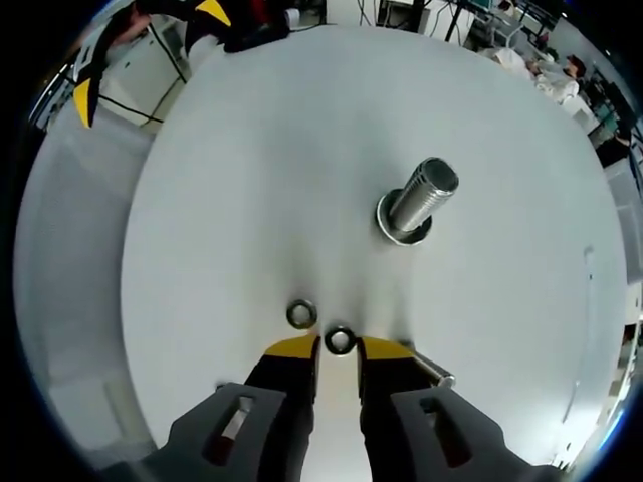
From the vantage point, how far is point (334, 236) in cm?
13.9

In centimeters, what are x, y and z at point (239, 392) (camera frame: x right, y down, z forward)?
(-3.0, 5.0, 5.6)

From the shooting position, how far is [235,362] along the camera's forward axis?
0.394 ft

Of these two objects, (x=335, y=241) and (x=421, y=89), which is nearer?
(x=335, y=241)

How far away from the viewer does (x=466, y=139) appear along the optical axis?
161 millimetres

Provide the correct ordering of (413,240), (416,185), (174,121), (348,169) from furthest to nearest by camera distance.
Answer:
(174,121) > (348,169) > (413,240) > (416,185)

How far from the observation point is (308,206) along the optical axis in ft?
0.473

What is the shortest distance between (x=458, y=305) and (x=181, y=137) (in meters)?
0.299

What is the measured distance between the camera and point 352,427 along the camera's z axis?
0.354ft

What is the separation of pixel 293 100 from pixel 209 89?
0.132m

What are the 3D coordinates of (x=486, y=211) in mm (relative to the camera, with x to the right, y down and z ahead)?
(133, -29, 143)

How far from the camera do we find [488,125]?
0.554 ft

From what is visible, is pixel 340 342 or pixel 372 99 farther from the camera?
pixel 372 99

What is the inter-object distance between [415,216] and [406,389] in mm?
79

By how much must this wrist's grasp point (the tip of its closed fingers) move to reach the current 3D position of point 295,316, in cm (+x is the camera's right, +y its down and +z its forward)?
(-2.5, -1.7, 0.2)

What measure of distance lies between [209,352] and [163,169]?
0.179 meters

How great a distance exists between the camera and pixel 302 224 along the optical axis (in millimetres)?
141

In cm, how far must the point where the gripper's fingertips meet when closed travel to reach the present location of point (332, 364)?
1.4

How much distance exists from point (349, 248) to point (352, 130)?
0.102 meters

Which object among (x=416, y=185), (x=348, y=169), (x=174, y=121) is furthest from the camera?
(x=174, y=121)

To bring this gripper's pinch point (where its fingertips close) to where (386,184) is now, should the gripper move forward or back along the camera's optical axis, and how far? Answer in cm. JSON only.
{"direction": "forward", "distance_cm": 2.2}

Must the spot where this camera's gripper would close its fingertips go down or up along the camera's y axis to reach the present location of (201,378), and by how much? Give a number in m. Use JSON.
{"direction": "down", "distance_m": 0.037}

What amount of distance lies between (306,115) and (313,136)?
0.090 feet

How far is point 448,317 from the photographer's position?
12.5cm

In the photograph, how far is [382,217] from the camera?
4.96 inches

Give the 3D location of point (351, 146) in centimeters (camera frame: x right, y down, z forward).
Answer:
(1.8, -7.9, 15.6)

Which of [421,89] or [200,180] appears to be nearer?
[200,180]
